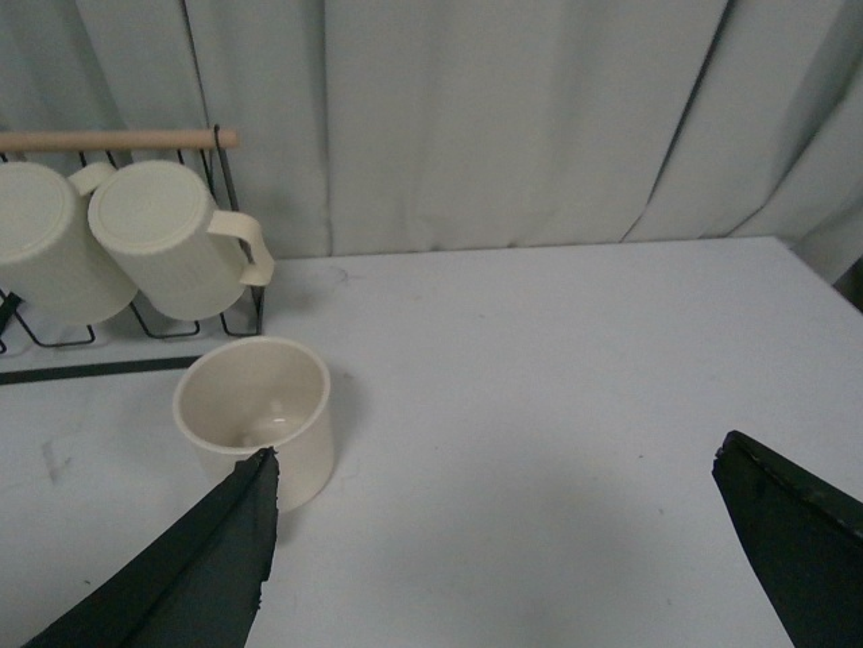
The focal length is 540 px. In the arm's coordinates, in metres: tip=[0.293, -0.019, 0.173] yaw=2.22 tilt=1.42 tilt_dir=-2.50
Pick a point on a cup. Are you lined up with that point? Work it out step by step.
Cup: pixel (258, 412)
Spot straight below the gripper: below the picture
Error right in the picture ≈ -0.131 m
Error up in the picture ≈ 0.218 m
Picture right, in the arm's axes = (cos(yaw), sin(yaw)) = (cos(2.22), sin(2.22)) = (-0.605, 0.797)
Picture up, in the arm's axes = (-sin(yaw), cos(yaw)) = (-0.797, -0.605)
Move = error right * picture right + error up * picture up = -0.131 * (-0.605, 0.797) + 0.218 * (-0.797, -0.605) = (-0.094, -0.236) m
New position = tip + move = (0.293, -0.019) + (-0.094, -0.236) = (0.199, -0.255) m
Length of the move = sqrt((-0.094)^2 + (-0.236)^2) = 0.254 m
Lined up (within 0.02 m)? 0.254 >= 0.02, so no
